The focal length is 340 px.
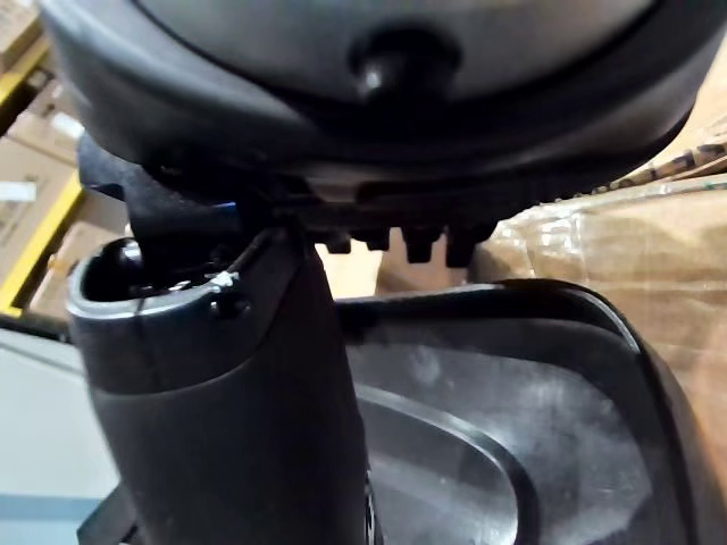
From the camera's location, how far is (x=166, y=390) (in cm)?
5.3

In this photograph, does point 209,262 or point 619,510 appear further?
point 619,510

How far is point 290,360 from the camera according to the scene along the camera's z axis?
0.200ft

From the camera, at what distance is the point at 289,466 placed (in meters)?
0.061

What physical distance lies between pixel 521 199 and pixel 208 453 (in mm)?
75

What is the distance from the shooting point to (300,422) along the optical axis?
0.205 feet

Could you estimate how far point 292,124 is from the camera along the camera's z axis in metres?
0.052

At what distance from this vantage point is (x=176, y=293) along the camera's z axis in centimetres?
5.1

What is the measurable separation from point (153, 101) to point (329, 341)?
51 mm

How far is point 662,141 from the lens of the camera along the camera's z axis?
0.218ft

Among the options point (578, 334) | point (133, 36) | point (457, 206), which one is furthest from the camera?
point (578, 334)

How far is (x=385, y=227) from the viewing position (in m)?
0.083

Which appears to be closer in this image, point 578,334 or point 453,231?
point 453,231

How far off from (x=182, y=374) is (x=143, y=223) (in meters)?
0.028

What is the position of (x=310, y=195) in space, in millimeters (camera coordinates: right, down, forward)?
(-12, -16, 68)

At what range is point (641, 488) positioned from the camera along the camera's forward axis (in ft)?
0.298

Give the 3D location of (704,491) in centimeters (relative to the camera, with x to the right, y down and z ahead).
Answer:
(8.2, 5.3, 8.2)

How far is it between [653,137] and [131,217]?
96 mm

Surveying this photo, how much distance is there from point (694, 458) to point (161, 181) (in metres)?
0.138

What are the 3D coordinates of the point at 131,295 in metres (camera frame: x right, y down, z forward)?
(-0.042, 0.003, 0.061)

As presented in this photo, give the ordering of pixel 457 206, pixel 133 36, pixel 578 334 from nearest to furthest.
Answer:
pixel 133 36
pixel 457 206
pixel 578 334

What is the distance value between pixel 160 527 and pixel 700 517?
0.392 ft
